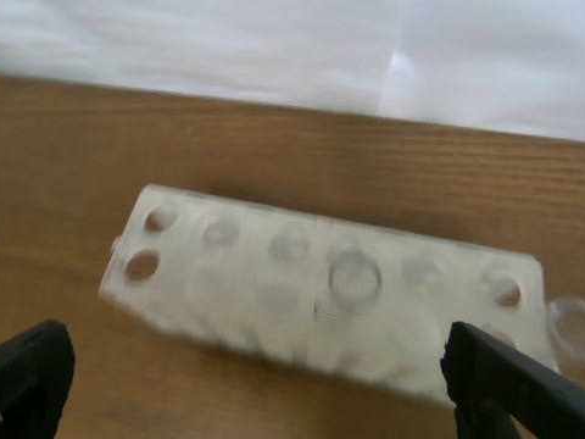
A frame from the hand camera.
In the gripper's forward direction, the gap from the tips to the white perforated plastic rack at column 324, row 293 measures 6.2 cm.
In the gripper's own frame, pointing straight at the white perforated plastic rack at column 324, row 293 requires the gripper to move down.
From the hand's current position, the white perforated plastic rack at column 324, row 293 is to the right.
